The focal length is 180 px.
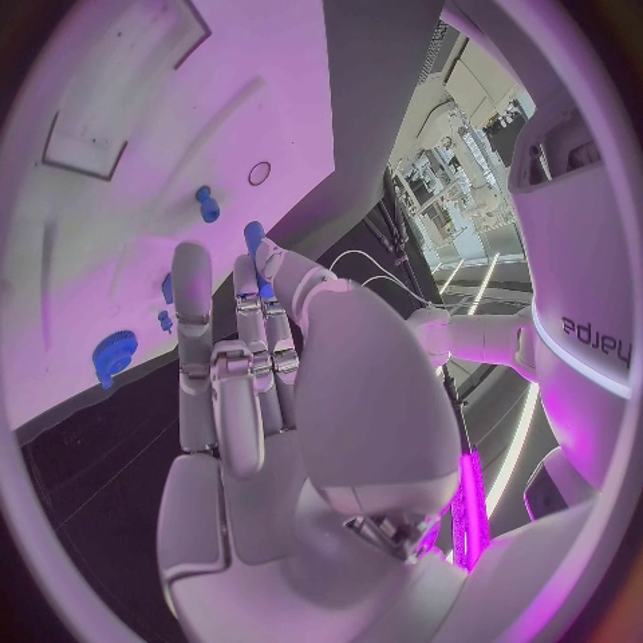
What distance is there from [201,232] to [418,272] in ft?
4.603

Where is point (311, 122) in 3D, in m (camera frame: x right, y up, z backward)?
(-0.003, 0.142, -0.125)

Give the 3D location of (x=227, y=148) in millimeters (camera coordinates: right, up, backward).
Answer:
(-60, 95, -95)

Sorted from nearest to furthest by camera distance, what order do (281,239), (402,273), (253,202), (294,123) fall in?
(294,123) < (253,202) < (281,239) < (402,273)

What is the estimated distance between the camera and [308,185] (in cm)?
21.5

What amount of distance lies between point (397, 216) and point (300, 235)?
42.5 centimetres

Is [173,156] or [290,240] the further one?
[290,240]

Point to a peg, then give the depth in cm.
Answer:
[206, 201], 10.5 cm

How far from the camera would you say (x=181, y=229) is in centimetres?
11.9

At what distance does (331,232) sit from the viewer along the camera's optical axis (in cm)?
48.2

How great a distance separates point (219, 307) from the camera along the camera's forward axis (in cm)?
33.1

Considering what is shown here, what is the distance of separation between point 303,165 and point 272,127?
70mm

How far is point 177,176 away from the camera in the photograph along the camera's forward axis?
3.25 inches

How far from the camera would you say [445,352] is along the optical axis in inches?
14.71

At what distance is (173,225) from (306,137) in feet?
0.436

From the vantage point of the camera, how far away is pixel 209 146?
3.31 inches

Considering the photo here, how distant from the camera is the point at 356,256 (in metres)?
0.645

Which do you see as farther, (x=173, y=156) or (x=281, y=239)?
(x=281, y=239)

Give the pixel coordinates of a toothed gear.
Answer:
[114,356]
